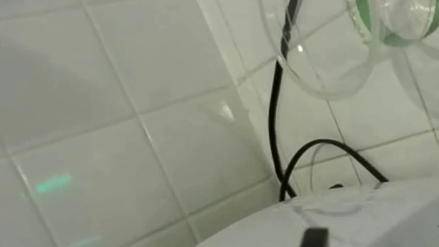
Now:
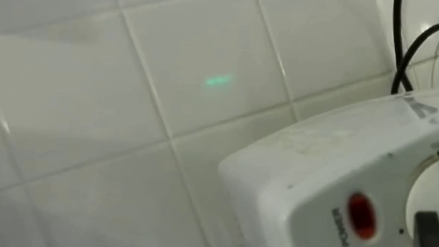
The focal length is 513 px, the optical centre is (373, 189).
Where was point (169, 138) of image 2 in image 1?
out of view
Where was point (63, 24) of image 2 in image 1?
out of view
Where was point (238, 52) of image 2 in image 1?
[131, 180]
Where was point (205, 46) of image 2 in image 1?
[98, 179]
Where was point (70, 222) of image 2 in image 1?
out of view
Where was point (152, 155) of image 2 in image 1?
out of view
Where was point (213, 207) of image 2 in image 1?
out of view
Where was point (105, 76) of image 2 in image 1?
out of view
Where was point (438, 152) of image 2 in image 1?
out of view
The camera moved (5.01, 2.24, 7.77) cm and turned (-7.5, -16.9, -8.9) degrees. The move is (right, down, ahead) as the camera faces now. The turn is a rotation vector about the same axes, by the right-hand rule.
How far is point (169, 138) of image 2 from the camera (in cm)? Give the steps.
Match in image 1: out of view, so can't triangulate
Depth ≈ 44.7 cm
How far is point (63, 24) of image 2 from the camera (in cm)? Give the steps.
Match in image 1: out of view, so can't triangulate
Depth ≈ 41.3 cm
